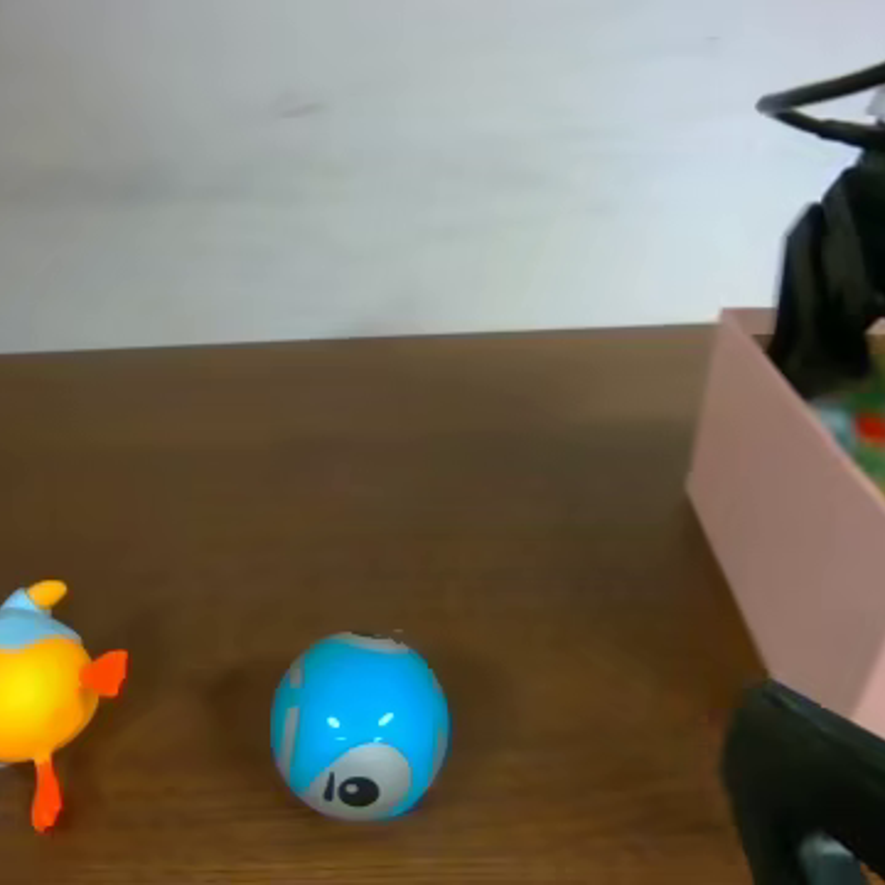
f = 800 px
which direction should the gripper slide sideways so it gets farther from the orange toy at <8, 662>? Return JSON. -> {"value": "right"}
For the ball at <357, 699>, the stationary target, which direction must the orange toy at <8, 662> be moved horizontally in the image? Return JSON. -> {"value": "right"}
With a forward move of 20 cm, do the fingertips end up short of where they'd be level with the orange toy at <8, 662>? Return JSON. -> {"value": false}
